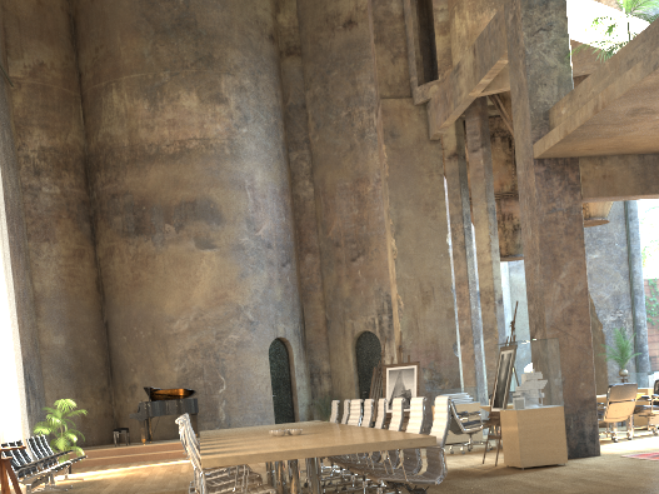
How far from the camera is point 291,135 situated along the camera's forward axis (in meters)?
29.7

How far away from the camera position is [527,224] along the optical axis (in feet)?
48.0

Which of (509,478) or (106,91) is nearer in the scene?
(509,478)

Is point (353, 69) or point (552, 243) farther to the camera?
point (353, 69)

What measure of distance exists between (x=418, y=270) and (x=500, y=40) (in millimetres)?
5726

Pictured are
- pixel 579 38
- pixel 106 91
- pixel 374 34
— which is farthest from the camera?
pixel 106 91

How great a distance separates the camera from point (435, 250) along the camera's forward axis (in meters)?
21.1

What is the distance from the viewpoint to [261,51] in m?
28.9

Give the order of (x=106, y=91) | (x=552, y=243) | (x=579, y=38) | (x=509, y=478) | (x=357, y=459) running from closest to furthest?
(x=357, y=459) → (x=509, y=478) → (x=552, y=243) → (x=579, y=38) → (x=106, y=91)

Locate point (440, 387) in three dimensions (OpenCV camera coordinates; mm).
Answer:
(2108, 2628, 20807)

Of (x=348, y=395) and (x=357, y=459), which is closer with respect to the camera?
(x=357, y=459)

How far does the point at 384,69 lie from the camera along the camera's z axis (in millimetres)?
21576

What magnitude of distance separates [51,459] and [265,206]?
12522 millimetres

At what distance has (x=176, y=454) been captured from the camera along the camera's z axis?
78.4 feet

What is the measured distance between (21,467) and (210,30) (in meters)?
15.5

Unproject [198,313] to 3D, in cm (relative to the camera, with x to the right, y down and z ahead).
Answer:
(-314, 160, 2686)

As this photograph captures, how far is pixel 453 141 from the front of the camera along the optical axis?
73.8 ft

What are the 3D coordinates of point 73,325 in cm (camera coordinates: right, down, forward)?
(-616, 193, 2723)

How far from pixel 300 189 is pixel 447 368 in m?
9.95

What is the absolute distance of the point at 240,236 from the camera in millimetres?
27433

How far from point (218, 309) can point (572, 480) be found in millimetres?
16817

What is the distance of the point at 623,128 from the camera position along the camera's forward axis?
12895mm

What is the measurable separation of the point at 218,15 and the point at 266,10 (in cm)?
173
